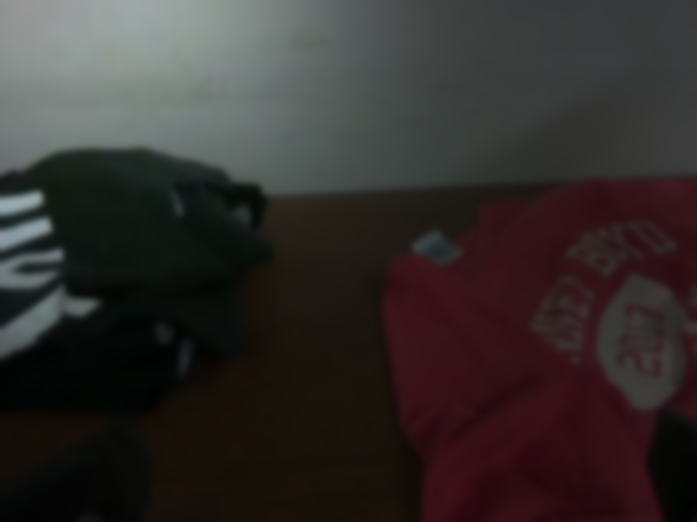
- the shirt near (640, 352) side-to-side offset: right 17 centimetres
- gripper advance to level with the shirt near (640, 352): 22 centimetres
